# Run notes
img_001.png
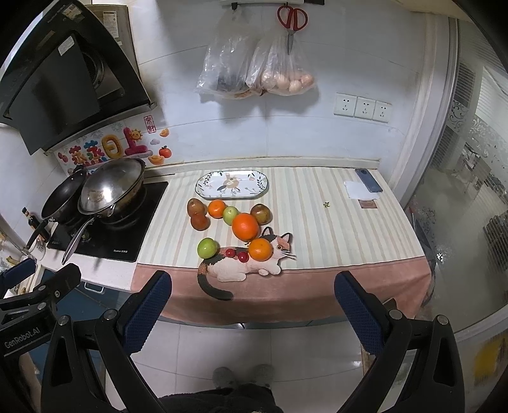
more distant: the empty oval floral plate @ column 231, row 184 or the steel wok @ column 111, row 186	the empty oval floral plate
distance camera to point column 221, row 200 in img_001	715 millimetres
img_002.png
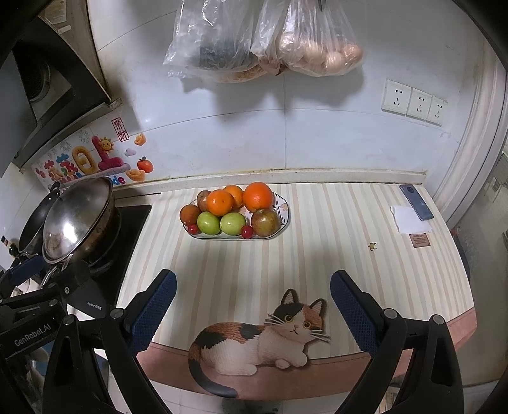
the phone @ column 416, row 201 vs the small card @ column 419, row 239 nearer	the small card
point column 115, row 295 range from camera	394 millimetres
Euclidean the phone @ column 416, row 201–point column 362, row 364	519 millimetres
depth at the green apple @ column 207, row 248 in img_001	532 millimetres
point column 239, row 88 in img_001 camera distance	509 millimetres
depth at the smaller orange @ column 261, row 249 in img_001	519 millimetres
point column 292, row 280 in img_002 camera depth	398 millimetres
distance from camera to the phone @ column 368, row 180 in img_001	743 millimetres
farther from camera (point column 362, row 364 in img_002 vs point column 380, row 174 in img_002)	point column 380, row 174 in img_002
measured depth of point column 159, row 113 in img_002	424 millimetres
